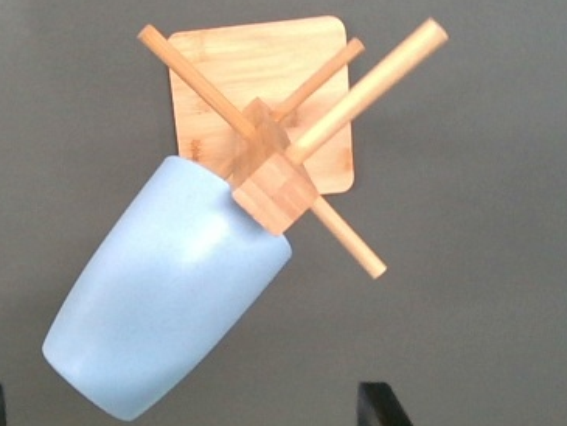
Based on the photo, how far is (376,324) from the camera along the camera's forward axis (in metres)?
0.620

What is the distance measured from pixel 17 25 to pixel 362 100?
417 millimetres

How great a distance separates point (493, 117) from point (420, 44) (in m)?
0.380

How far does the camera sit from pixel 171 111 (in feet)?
1.821

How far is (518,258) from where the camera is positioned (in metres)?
0.614

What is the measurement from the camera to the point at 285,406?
0.636 m

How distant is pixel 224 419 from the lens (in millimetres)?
636

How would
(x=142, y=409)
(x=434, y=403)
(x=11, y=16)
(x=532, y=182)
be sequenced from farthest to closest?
(x=434, y=403) > (x=532, y=182) > (x=11, y=16) > (x=142, y=409)

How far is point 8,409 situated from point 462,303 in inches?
19.02

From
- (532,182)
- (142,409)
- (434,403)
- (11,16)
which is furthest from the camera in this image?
(434,403)

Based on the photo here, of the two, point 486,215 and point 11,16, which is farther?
point 486,215

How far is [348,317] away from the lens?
617mm

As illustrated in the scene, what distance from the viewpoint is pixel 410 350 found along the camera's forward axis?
24.80 inches

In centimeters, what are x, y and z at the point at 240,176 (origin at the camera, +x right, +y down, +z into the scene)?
(-1.9, -1.5, 25.1)

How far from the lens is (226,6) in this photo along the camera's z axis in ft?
1.759

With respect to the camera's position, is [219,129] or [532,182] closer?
[219,129]

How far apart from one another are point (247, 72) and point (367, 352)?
0.304 meters

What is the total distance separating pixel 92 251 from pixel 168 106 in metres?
0.163

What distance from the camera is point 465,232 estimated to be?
60.4 cm

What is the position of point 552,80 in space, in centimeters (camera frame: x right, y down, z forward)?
(24.2, -12.2, 57.4)

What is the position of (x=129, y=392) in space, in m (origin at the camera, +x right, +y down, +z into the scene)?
(-0.065, 0.076, 0.251)

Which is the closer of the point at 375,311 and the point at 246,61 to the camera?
the point at 246,61

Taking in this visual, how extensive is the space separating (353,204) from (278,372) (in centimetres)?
18.9
